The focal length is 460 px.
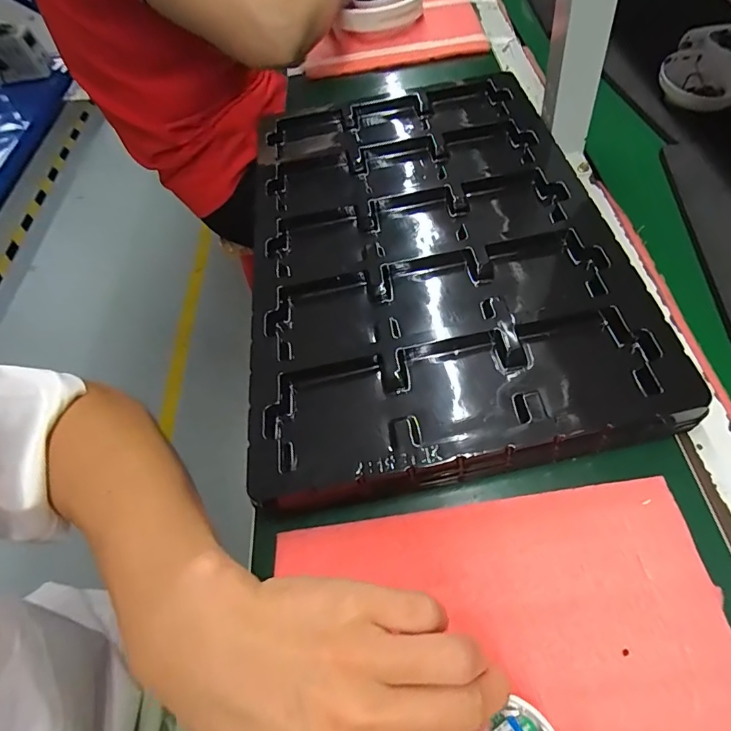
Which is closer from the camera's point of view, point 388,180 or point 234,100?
point 388,180

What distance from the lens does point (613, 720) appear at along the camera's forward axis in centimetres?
22.8

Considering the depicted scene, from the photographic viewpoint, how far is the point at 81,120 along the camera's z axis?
2222mm

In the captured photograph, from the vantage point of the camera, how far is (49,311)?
5.948 feet

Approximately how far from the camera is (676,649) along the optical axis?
0.23 metres

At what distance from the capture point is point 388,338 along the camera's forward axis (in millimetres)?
344

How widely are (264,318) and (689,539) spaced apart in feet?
1.08

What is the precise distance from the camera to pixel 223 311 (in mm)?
1076

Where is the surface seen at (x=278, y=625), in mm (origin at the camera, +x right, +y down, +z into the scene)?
(-35, 109, 206)

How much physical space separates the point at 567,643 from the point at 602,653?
0.059 feet

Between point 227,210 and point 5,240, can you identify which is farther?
point 5,240

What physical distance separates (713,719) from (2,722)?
1.211 ft

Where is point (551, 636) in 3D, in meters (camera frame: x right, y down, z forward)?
(0.106, 0.150, 0.254)

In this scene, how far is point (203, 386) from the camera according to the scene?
113.6 centimetres

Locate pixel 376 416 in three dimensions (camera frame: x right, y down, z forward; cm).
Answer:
(1.0, 3.5, 33.0)

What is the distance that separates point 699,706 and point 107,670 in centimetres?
42.2

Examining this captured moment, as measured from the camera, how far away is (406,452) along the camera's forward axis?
0.30m

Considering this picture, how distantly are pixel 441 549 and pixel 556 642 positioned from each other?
0.08m

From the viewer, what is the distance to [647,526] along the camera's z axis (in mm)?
269

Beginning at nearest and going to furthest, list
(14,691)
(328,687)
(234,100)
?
1. (328,687)
2. (14,691)
3. (234,100)

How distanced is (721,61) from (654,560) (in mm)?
533

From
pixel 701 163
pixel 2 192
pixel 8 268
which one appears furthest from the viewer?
pixel 2 192

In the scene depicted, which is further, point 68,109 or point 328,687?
point 68,109
